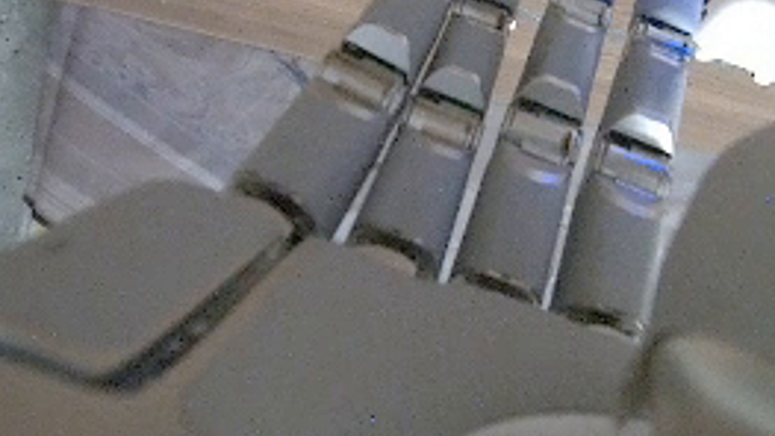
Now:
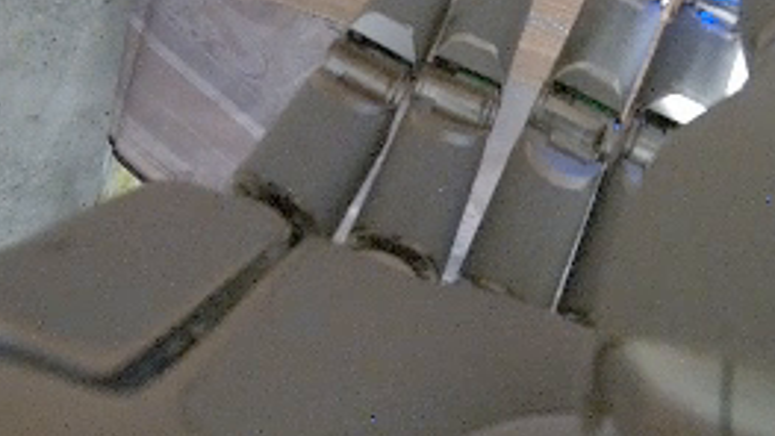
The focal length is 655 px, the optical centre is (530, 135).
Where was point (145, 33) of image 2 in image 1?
[65, 80]
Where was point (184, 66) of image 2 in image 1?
[111, 112]
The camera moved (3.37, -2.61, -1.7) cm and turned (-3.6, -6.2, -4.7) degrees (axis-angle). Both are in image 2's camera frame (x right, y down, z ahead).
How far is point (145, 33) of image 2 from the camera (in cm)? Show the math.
Match in image 1: (65, 80)
Lens distortion: small, but non-square pixels can throw off triangulation
Depth by eye ≈ 70.7 cm
